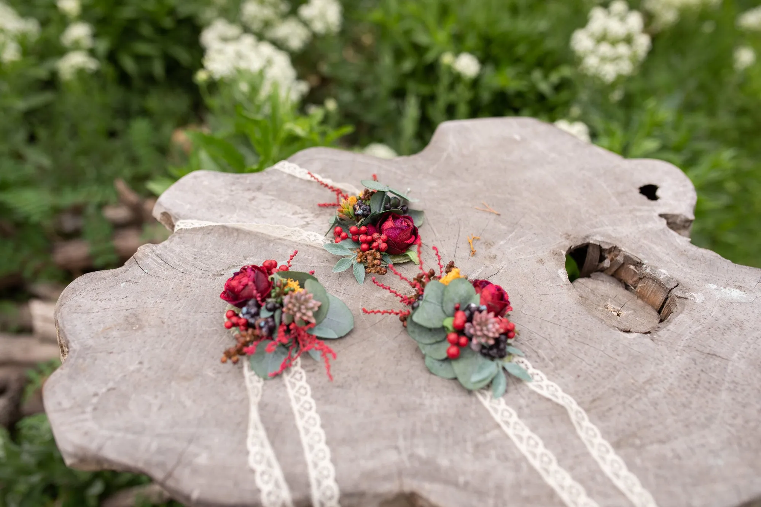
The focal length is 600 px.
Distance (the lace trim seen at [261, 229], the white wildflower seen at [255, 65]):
29.5 cm
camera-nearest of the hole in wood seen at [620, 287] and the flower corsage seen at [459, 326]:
The flower corsage
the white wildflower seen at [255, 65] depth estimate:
64.5 cm
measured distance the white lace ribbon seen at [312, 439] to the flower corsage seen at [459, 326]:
10.5 cm
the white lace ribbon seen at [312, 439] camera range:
31.8 cm
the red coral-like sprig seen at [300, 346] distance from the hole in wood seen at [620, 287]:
23.3 cm
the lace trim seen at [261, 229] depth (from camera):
42.3 cm
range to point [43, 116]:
81.5 cm
